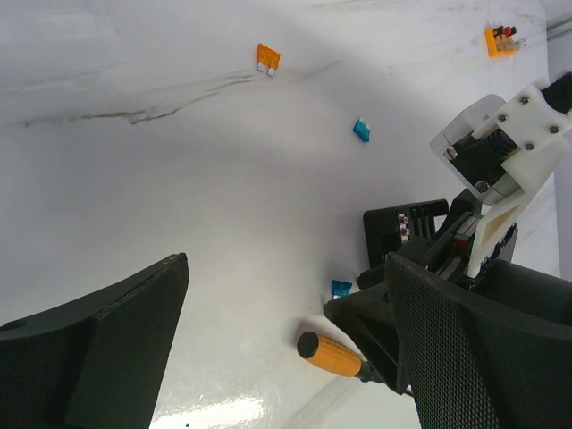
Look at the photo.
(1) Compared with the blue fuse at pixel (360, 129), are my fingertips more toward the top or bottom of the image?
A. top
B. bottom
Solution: B.
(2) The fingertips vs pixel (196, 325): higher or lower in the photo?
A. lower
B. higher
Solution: B.
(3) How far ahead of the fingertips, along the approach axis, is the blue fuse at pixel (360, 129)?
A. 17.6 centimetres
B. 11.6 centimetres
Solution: A.
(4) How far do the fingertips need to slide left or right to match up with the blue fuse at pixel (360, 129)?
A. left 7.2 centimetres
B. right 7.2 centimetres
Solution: B.
